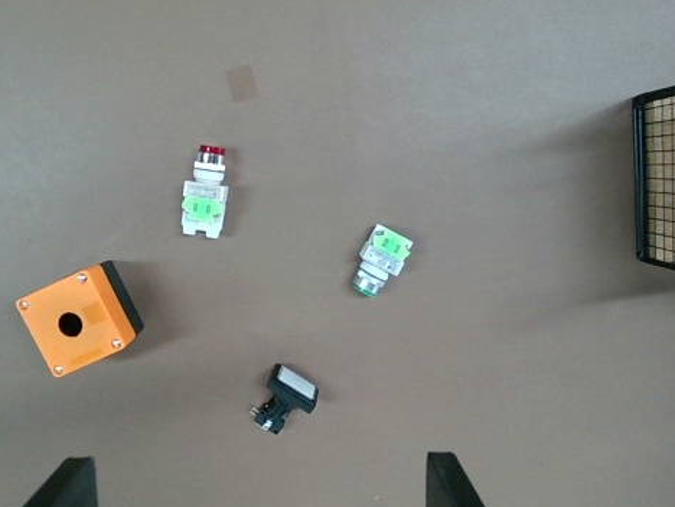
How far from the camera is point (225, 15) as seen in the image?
503mm

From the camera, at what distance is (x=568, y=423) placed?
22.91 inches

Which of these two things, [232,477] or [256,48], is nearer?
[256,48]

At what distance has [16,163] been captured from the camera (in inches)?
19.98

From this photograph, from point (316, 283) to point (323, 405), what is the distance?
0.124m

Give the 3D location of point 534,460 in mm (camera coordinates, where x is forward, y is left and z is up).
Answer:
(585, -202, -212)

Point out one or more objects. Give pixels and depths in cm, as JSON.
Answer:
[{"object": "small black switch", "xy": [289, 397], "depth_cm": 52.2}]

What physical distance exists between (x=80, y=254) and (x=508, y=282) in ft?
1.367

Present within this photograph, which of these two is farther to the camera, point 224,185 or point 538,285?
point 538,285

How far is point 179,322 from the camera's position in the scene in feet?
1.770

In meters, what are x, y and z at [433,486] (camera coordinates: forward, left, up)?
(0.142, -0.024, -0.059)

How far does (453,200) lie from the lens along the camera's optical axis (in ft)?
1.775

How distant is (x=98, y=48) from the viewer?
499mm

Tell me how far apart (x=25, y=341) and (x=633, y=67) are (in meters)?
0.639

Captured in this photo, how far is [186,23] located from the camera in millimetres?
502

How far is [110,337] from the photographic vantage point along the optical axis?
473mm

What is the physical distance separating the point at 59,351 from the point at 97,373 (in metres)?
0.078
